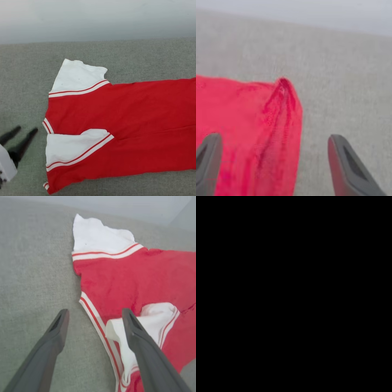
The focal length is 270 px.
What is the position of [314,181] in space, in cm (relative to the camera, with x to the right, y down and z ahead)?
(1.7, 7.0, 22.5)

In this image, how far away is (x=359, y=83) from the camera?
0.31 metres

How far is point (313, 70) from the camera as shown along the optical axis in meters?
0.32

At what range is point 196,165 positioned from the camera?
87 millimetres

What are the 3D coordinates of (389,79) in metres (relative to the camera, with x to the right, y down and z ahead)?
(0.112, -0.022, 0.328)

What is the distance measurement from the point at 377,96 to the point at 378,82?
0.02 m

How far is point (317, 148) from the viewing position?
0.807 feet

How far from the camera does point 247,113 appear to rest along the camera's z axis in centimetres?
25.8

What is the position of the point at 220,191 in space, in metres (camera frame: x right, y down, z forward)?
(-0.057, 0.072, 0.200)

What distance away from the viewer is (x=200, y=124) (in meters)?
0.24

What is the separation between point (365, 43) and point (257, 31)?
0.15 metres

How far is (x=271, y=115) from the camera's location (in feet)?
0.84

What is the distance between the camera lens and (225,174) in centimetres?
20.9

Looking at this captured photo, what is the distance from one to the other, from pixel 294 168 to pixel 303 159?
13 mm

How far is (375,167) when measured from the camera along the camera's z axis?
9.56 inches

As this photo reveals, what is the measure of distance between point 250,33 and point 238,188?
0.724 feet
